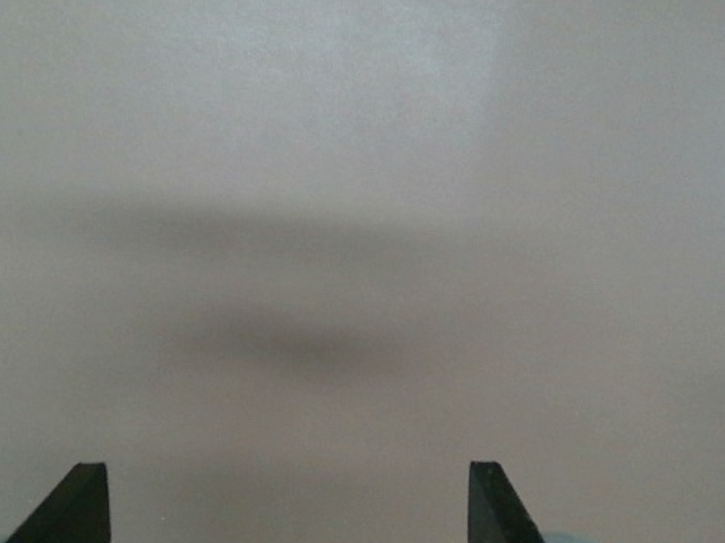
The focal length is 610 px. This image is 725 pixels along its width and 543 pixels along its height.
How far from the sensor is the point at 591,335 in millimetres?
481

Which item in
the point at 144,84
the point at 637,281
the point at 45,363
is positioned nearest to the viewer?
the point at 144,84

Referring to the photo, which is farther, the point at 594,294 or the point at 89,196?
the point at 594,294

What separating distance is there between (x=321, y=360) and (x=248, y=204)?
129mm

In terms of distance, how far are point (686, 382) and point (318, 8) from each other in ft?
1.312

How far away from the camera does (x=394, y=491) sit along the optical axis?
497 mm

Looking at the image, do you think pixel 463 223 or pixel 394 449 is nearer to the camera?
pixel 463 223

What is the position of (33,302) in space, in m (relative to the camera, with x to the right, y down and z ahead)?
(-0.239, 0.022, 0.433)

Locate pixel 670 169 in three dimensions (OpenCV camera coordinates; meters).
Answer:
(0.225, -0.075, 0.455)

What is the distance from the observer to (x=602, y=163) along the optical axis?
449mm

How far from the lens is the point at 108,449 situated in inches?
18.30

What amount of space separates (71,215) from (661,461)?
0.495 meters

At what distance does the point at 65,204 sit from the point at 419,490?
0.347 m

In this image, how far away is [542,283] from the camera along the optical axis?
46.7 centimetres

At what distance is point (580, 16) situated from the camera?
0.422 metres

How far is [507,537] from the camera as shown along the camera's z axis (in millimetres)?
119

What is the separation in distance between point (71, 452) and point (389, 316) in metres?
0.265

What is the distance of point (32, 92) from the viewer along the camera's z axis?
1.307 feet

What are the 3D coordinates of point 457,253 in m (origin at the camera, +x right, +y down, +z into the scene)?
(0.069, -0.014, 0.455)

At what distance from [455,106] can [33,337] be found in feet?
1.144

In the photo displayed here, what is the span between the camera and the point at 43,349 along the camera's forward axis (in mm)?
442

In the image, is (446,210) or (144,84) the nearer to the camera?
(144,84)

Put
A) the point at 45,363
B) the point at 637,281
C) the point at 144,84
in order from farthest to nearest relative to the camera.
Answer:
the point at 637,281 → the point at 45,363 → the point at 144,84
